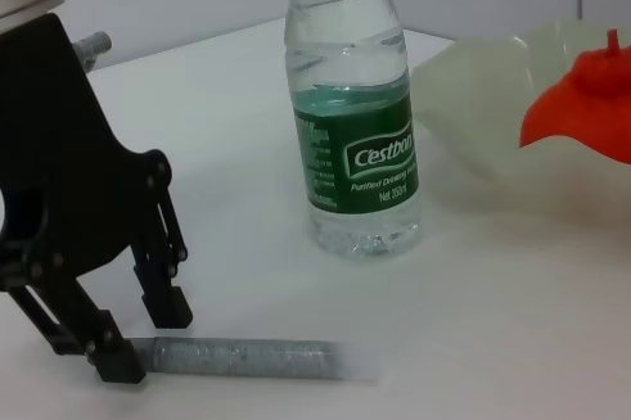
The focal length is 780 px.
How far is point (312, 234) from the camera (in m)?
0.448
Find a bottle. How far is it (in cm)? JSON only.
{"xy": [354, 99], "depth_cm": 37.1}
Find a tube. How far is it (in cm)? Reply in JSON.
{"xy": [242, 358], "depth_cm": 34.9}
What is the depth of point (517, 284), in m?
0.372
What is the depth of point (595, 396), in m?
0.298
